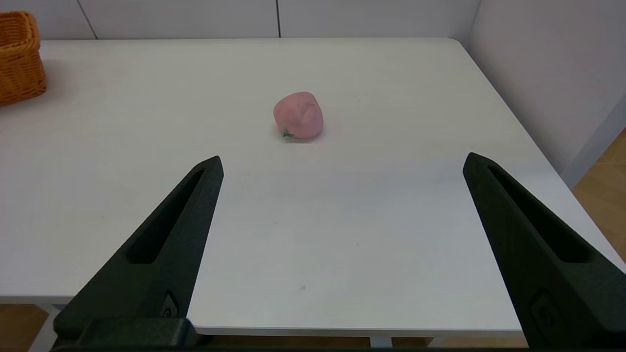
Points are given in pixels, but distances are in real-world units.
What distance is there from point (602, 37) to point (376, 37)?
37.8 centimetres

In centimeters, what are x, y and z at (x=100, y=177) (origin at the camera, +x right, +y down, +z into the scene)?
(-24.4, -0.1, 36.0)

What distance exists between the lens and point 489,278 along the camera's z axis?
0.866ft

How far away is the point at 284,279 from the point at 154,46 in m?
0.58

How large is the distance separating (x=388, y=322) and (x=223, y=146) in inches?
10.81

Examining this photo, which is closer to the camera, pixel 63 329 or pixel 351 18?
pixel 63 329

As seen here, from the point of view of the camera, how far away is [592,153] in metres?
0.35

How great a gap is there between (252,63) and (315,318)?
0.46m

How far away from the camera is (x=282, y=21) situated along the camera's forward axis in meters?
0.62

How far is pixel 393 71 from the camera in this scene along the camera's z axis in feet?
1.74

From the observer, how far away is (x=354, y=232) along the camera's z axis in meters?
0.30

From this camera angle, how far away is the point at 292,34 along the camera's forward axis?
0.63 m

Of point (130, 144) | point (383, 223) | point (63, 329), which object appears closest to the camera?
point (63, 329)

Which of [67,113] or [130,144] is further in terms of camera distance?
[67,113]

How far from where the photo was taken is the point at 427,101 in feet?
1.51

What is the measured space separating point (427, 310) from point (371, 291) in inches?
1.77

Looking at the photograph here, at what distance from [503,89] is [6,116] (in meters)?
0.75

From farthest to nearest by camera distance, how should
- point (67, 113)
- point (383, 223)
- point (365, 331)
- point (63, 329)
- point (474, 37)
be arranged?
point (474, 37) → point (67, 113) → point (383, 223) → point (365, 331) → point (63, 329)

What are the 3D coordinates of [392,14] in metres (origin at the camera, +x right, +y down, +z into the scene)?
(0.151, -0.313, 0.602)

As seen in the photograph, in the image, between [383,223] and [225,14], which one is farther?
[225,14]

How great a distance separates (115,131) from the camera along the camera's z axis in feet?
1.39

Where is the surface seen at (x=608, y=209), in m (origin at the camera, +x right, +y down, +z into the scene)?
(1.069, 0.113, 1.140)

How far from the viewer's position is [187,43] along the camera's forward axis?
630 mm
